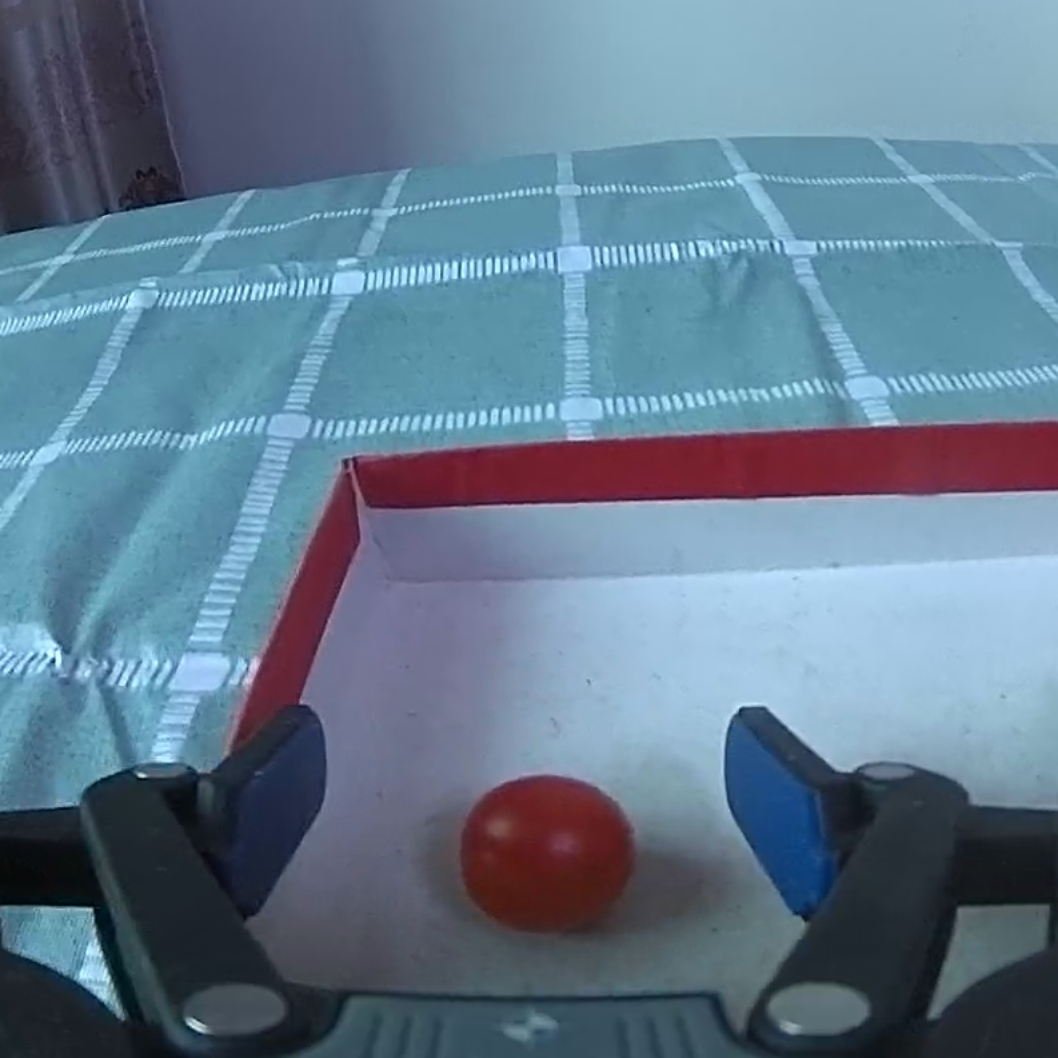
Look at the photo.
How far away from the viewer does the tomato at (x=545, y=846) sit, in millimeters? Leave out the unit.

146

Tell me if the tomato at (x=545, y=846) is wider than 50 mm.

No

